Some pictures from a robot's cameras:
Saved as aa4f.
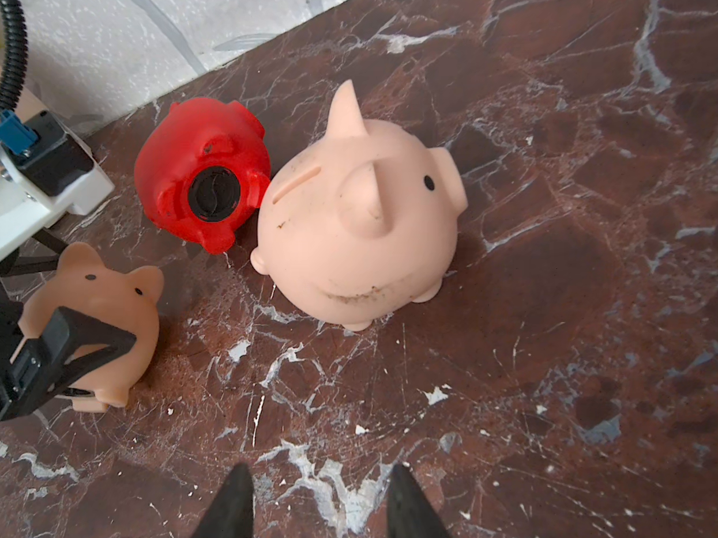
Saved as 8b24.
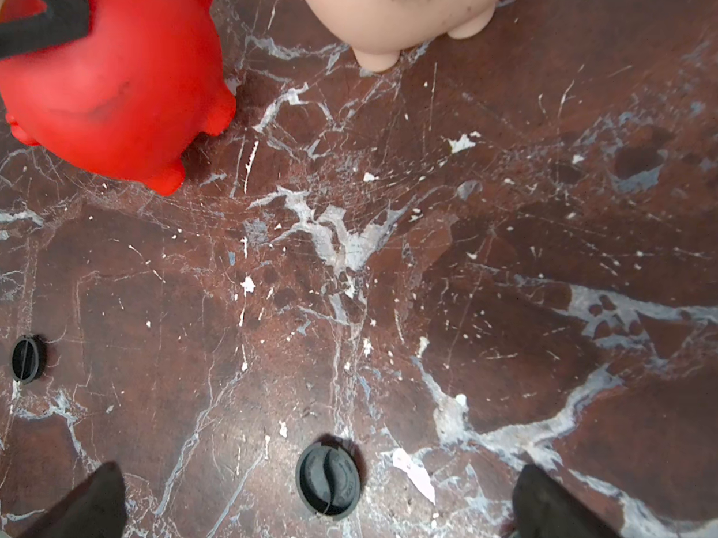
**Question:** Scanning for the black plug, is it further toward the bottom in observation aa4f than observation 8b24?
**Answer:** No

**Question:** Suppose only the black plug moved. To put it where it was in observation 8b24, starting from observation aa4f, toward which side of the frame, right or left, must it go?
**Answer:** Right

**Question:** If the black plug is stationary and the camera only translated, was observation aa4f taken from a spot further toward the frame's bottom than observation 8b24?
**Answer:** Yes

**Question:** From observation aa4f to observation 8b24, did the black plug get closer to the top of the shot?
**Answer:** No

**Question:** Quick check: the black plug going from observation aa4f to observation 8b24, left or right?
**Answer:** Right

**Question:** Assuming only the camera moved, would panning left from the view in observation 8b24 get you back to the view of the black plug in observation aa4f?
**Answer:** No

